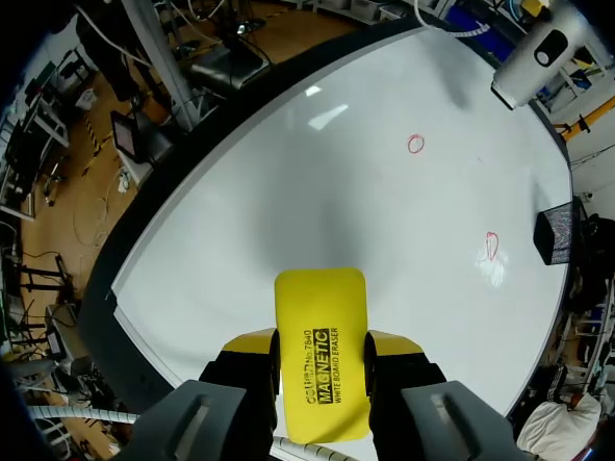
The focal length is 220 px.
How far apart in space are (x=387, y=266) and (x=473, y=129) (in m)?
0.260

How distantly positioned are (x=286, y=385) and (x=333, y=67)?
0.340 metres

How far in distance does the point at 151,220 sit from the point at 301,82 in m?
0.238

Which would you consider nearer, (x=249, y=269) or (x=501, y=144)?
(x=249, y=269)

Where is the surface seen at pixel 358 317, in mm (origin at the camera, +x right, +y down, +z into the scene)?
(24, 43, 99)

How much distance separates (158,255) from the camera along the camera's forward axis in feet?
0.608

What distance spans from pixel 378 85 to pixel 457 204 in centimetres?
18.4

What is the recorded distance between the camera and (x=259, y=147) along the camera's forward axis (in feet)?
0.690

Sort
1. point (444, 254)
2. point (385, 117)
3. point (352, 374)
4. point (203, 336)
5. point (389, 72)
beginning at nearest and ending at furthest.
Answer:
1. point (352, 374)
2. point (203, 336)
3. point (444, 254)
4. point (385, 117)
5. point (389, 72)

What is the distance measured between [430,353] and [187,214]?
28.3cm

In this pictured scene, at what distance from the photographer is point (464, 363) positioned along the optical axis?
17.0 cm

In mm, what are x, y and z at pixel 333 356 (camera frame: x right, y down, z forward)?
(11, 58, 90)

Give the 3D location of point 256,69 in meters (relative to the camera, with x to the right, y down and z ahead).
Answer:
(-0.242, -0.724, 0.774)

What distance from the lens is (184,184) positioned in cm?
20.1

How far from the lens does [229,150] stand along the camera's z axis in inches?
8.23

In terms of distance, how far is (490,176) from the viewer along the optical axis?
218 mm

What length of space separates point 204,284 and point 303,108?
21.0 cm

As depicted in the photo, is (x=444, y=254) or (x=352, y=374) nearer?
(x=352, y=374)

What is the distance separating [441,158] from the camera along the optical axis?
0.217 meters

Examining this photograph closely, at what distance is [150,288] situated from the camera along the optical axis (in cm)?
17.8

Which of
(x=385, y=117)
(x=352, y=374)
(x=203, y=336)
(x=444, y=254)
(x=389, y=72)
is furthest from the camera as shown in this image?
(x=389, y=72)

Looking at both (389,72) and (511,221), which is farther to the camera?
(389,72)

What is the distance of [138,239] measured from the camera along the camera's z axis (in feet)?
0.615
